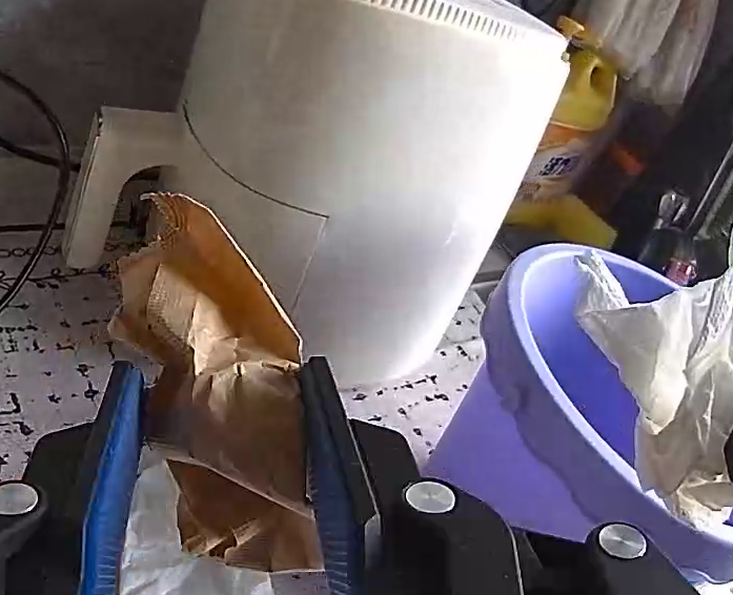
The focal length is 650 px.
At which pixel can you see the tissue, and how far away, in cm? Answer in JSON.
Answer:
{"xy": [691, 343], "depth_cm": 13.1}

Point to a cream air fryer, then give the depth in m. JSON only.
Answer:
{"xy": [365, 154], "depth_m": 0.312}

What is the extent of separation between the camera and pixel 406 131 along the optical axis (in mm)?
311

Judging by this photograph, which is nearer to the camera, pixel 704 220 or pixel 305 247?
pixel 305 247

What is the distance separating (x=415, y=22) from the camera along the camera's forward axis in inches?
10.82

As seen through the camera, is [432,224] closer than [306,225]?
No

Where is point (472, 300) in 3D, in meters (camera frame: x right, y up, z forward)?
(0.098, -0.004, 0.591)

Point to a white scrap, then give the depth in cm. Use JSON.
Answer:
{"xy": [186, 585], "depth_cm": 27.6}

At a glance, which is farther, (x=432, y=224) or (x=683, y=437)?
(x=432, y=224)

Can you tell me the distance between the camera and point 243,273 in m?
0.135

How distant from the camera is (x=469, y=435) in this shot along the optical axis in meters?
0.294

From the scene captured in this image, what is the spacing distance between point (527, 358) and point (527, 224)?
20.82 inches

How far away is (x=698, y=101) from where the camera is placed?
2.472ft

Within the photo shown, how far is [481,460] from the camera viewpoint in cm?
27.7

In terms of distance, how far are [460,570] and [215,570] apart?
0.817 feet

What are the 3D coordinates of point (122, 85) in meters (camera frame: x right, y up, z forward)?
(-0.180, 0.159, 0.441)

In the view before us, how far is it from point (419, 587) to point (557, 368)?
0.321 metres

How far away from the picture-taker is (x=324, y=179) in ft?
1.040

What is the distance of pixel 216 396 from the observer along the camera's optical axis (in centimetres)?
11.7

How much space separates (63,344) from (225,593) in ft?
0.624

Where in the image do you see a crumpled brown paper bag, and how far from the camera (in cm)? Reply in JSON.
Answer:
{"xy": [218, 364], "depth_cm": 12.2}
